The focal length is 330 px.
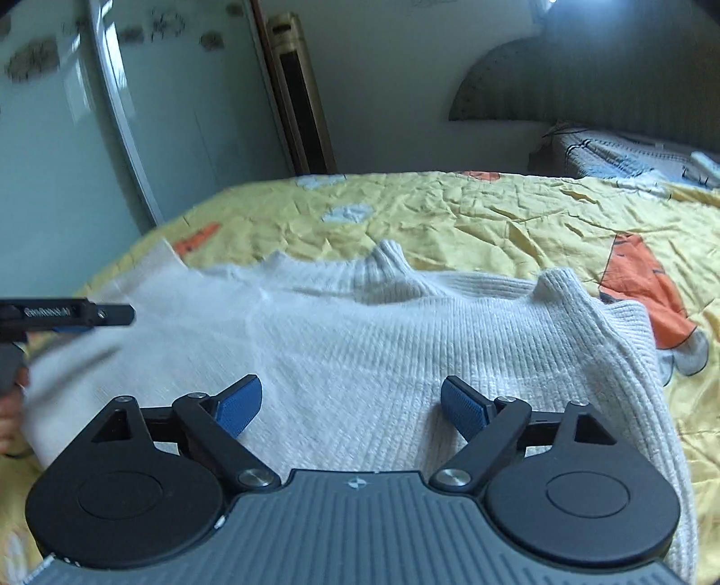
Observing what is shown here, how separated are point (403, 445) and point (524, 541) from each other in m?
0.11

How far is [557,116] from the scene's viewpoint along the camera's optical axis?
92.0 centimetres

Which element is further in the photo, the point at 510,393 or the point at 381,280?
the point at 381,280

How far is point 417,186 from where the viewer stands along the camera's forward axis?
485 millimetres

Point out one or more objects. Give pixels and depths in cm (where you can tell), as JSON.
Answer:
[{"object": "sweater", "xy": [383, 342], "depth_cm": 19.6}, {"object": "glass wardrobe door", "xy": [90, 135]}]

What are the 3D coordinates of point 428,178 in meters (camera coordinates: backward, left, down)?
(-0.508, -0.119, -0.198)

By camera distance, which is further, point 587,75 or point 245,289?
point 587,75

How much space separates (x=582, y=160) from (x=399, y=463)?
0.84 metres

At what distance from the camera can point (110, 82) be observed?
603 millimetres

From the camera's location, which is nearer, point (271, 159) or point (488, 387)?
point (488, 387)

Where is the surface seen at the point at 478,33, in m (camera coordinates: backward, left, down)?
(-0.859, -0.448, -0.963)

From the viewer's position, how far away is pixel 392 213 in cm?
41.8

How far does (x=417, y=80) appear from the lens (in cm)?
106.0

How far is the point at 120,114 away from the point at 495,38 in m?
1.26

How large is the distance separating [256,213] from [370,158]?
0.94 m

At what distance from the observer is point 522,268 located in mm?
267

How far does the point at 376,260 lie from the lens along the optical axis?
11.48 inches

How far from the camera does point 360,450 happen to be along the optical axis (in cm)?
14.5
